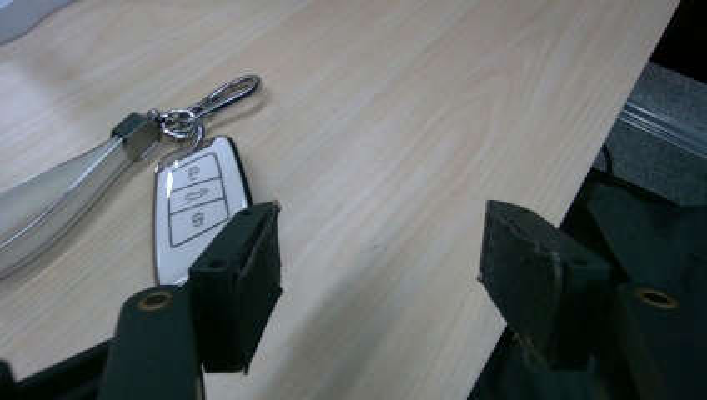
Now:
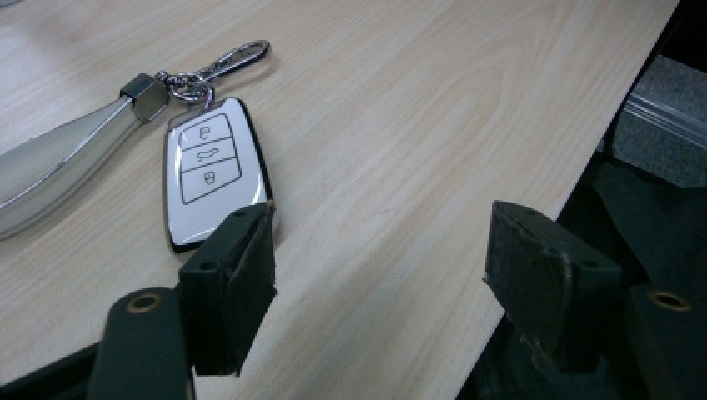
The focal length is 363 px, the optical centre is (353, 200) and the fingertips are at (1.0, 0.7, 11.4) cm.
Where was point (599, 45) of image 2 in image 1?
[586, 74]
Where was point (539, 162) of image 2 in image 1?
[528, 194]
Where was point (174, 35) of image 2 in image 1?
[166, 71]
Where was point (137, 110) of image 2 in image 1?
[129, 149]
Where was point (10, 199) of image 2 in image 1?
[3, 241]
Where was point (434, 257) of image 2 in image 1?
[421, 295]
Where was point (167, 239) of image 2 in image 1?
[155, 280]
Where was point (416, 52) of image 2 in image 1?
[405, 83]
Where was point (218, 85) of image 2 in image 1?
[209, 121]
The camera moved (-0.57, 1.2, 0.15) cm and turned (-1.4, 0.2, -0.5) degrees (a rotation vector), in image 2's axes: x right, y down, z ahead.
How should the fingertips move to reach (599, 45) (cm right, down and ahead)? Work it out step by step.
Match in image 1: (586, 74)
Lens distortion: small
Corrected for the turn = (586, 74) rotated by (1.4, -0.2, 0.5) degrees = (587, 66)
Shift in y = 66 - 45 = 21 px
Pixels from centre = 66 - 200 = -134 px
Depth = (focal length * move down - pixels from centre * move ahead) / shift = (363 * 1.2 - (-134) * 0.15) / 21 = (435.6 - (-20.1)) / 21 = 455.7 / 21 = 21.7 cm
Right of the camera: about 14.9 cm
Down from the camera: about -9.4 cm
From the fingertips = (right, down, depth) - fingertips = (14.9, -9.4, 21.7) - (1.0, 0.7, 11.4) = (13.9, -10.1, 10.3) cm
Would the fingertips close on that exact spot? no
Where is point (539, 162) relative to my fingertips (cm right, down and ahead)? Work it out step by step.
Match in image 1: (528, 194)
Lens distortion: small
Corrected for the turn = (528, 194) rotated by (1.4, -0.2, 0.5) degrees = (527, 187)
Shift in y = 187 - 162 = 25 px
Pixels from centre = 187 - 200 = -13 px
Depth = (focal length * move down - pixels from centre * move ahead) / shift = (363 * 1.2 - (-13) * 0.15) / 25 = (435.6 - (-1.95)) / 25 = 437.55 / 25 = 17.5 cm
Right of the camera = (x - centre x) * depth / focal length = (539 - 353) * 17.5 / 363 = 9.0 cm
Down from the camera = (y - centre y) * depth / focal length = (162 - 200) * 17.5 / 363 = -1.8 cm
From the fingertips = (right, down, depth) - fingertips = (9.0, -1.8, 17.5) - (1.0, 0.7, 11.4) = (8.0, -2.5, 6.1) cm
Would the fingertips close on that exact spot? no
